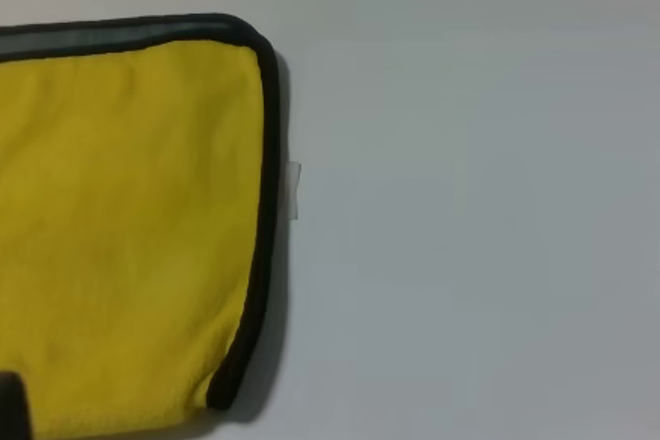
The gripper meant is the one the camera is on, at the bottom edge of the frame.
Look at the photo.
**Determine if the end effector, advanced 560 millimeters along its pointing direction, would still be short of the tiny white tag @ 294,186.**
No

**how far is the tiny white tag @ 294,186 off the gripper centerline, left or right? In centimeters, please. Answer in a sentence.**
Centering the tool tip on the tiny white tag @ 294,186 calls for a sideways translation of 2.7 centimeters to the left.

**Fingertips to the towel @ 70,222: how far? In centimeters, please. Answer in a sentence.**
The towel @ 70,222 is located 37.7 centimeters from the end effector's fingertips.

